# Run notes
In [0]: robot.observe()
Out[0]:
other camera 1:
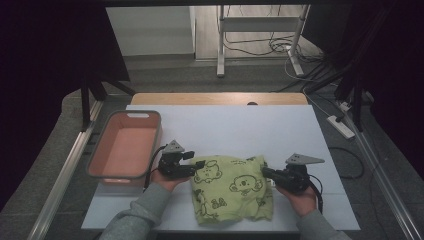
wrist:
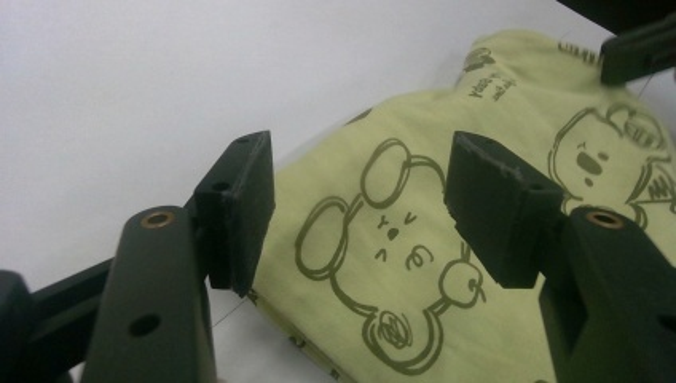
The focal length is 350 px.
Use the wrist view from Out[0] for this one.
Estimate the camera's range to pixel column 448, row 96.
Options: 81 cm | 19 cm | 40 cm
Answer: 19 cm
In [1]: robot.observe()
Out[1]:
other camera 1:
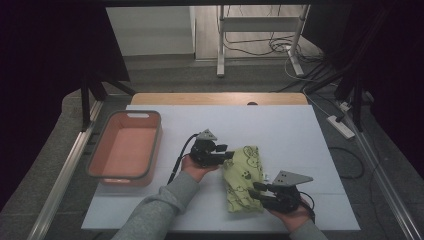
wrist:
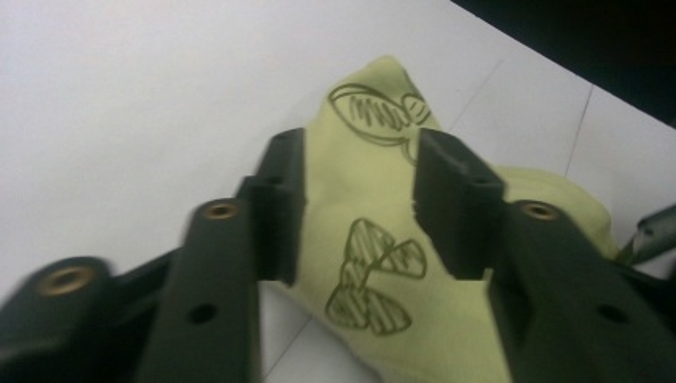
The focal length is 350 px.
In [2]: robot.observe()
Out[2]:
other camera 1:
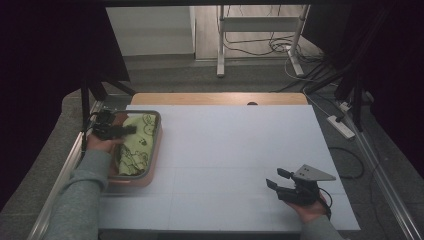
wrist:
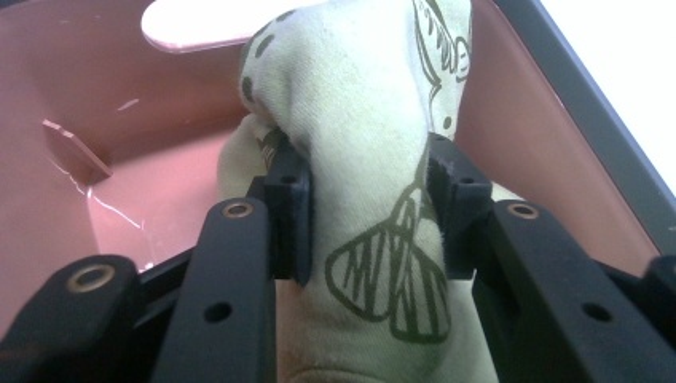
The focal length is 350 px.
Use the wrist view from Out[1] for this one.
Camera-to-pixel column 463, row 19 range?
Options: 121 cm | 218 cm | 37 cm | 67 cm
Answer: 37 cm
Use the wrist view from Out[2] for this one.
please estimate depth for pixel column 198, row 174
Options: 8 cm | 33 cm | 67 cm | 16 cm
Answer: 16 cm
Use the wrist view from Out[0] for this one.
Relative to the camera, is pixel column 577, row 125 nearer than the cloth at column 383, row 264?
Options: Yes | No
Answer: No
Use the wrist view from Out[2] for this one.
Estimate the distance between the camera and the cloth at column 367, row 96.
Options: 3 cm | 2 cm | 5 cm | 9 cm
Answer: 9 cm
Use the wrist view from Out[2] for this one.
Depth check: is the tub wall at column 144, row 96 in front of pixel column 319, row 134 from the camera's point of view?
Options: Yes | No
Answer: No
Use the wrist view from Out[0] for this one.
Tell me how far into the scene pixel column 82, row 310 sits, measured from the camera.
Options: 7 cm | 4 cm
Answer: 7 cm
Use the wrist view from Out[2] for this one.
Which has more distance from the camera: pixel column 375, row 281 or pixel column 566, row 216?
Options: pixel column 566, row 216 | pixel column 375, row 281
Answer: pixel column 566, row 216
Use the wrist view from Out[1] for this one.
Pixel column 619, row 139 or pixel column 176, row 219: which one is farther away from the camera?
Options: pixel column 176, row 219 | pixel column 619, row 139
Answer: pixel column 619, row 139
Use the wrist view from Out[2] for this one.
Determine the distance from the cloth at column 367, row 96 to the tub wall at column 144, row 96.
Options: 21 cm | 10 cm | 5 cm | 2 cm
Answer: 10 cm
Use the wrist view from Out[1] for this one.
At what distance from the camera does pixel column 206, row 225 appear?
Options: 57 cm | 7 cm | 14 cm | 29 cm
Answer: 7 cm
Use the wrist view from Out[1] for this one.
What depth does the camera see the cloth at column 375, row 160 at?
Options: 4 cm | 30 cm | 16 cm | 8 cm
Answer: 16 cm
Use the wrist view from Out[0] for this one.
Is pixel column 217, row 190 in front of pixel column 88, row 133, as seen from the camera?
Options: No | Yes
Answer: Yes
